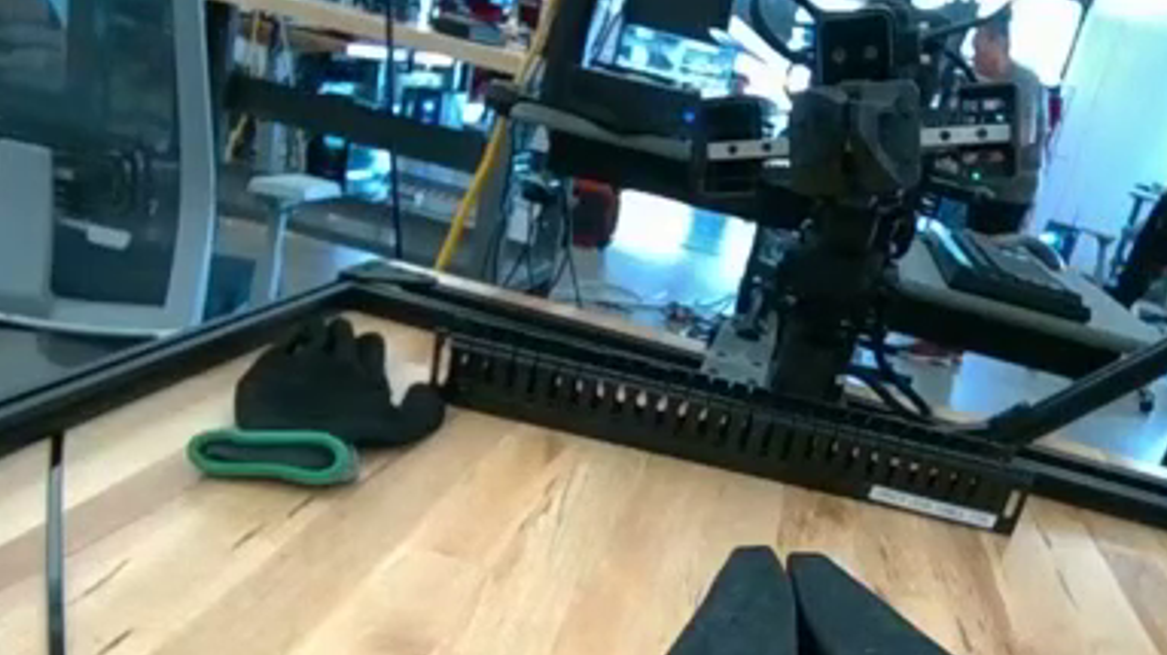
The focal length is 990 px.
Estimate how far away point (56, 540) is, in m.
0.393
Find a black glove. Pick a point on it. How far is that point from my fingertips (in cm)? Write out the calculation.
Where the fingertips would meet: at (794, 605), depth ≈ 11.0 cm
Black glove: at (312, 388), depth ≈ 54.3 cm
Forward = object depth - fingertip depth = 54.3 - 11.0 = 43.3 cm
Right of the fingertips ≈ -22.6 cm
Down from the fingertips ≈ -4.4 cm
Straight-line distance = √(forward² + right² + down²) = √(43.3² + (-22.6)² + (-4.4)²) = 49.0 cm
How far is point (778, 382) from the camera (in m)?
0.754
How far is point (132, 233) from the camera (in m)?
1.550
